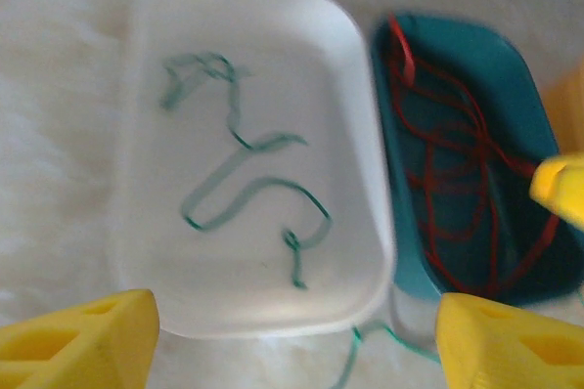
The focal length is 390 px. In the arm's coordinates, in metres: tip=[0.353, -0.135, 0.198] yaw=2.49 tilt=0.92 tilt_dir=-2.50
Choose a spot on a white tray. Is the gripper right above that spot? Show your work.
White tray: pixel (220, 284)
Where the gripper would land: (216, 324)
Offset right in the image ≈ 0.010 m
Offset up in the image ≈ 0.026 m
Image right, in the arm's axes = (cos(yaw), sin(yaw)) = (cos(2.49), sin(2.49)) = (-0.795, 0.606)
Image up, in the arm's axes = (-sin(yaw), cos(yaw)) = (-0.606, -0.795)
Move = offset right × image right + offset up × image up = 0.010 × (-0.795, 0.606) + 0.026 × (-0.606, -0.795) = (-0.024, -0.015) m
New position = tip + move = (0.353, -0.135) + (-0.024, -0.015) = (0.329, -0.150) m
Length of the move = √((-0.024)² + (-0.015)²) = 0.028 m
Lined up (within 0.02 m)? 0.028 ≥ 0.02, so no
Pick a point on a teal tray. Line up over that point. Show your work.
Teal tray: pixel (469, 50)
Where the gripper would land: (216, 324)
Offset right in the image ≈ 0.211 m
Offset up in the image ≈ 0.241 m
Image right, in the arm's axes = (cos(yaw), sin(yaw)) = (cos(2.49), sin(2.49)) = (-0.795, 0.606)
Image up, in the arm's axes = (-sin(yaw), cos(yaw)) = (-0.606, -0.795)
Move = offset right × image right + offset up × image up = 0.211 × (-0.795, 0.606) + 0.241 × (-0.606, -0.795) = (-0.314, -0.064) m
New position = tip + move = (0.353, -0.135) + (-0.314, -0.064) = (0.039, -0.199) m
Length of the move = √((-0.314)² + (-0.064)²) = 0.320 m
Lined up before moving (within 0.02 m)? 0.320 ≥ 0.02, so no
